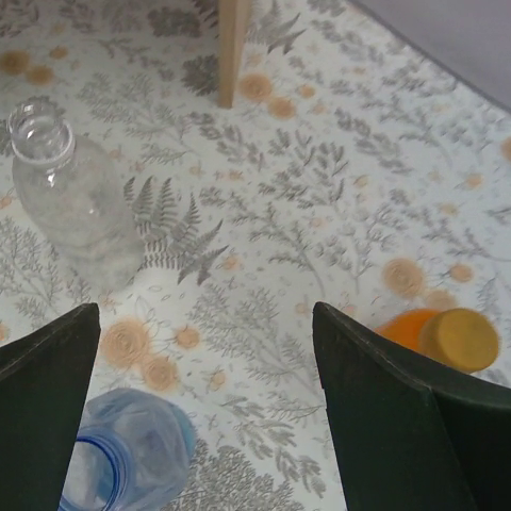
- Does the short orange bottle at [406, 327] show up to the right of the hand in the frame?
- yes
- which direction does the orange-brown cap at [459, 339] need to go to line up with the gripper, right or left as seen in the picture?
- left
